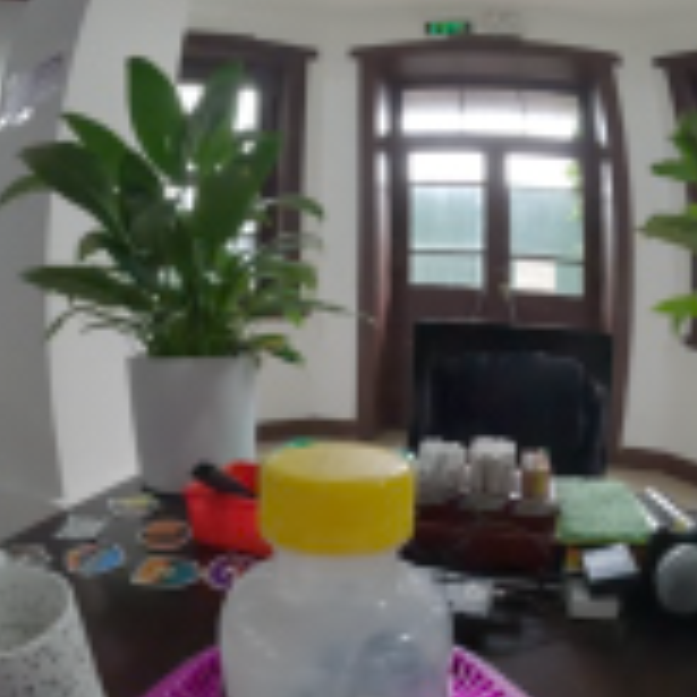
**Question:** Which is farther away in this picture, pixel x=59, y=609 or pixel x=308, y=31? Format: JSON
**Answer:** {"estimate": "pixel x=308, y=31"}

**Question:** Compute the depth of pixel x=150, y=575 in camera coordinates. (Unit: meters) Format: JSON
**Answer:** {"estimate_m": 0.35}

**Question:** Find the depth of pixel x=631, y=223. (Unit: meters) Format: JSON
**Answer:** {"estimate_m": 2.87}

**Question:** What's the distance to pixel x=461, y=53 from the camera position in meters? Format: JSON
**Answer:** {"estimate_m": 3.09}

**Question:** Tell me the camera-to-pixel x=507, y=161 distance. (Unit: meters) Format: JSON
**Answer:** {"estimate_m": 3.49}

